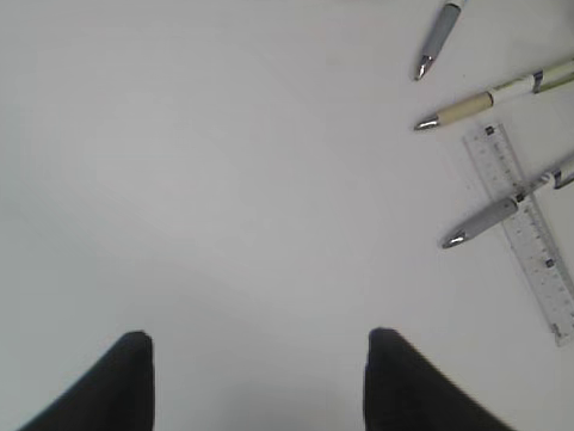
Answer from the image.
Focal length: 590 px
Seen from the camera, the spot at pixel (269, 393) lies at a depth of 0.381 m.
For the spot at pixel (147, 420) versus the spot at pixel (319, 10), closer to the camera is the spot at pixel (147, 420).
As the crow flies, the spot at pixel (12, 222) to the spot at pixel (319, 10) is 0.244 m.
